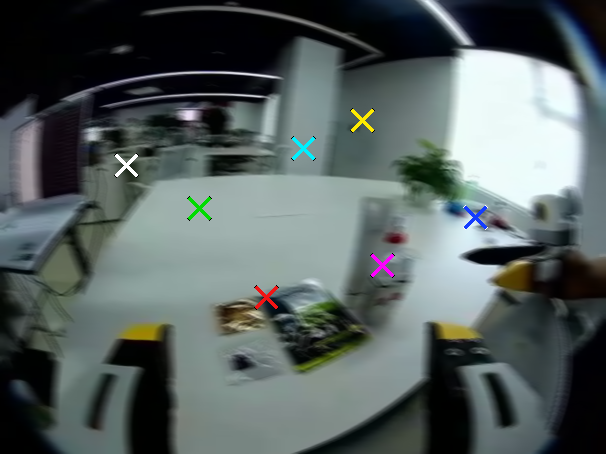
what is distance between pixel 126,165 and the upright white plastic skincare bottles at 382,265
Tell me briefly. It's about 2.64 m.
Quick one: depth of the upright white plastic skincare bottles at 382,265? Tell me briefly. 0.26 m from the camera.
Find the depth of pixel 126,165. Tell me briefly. 1.69 m, roughly.
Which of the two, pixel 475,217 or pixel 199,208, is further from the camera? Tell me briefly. Pixel 475,217 sits farther back.
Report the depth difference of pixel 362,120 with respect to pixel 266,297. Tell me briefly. Pixel 362,120 is 2.80 m farther back.
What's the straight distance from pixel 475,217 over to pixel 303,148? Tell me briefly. Around 2.45 m.
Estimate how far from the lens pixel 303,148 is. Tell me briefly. Depth: 2.94 m.
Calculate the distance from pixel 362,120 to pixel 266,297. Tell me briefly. About 3.54 m.
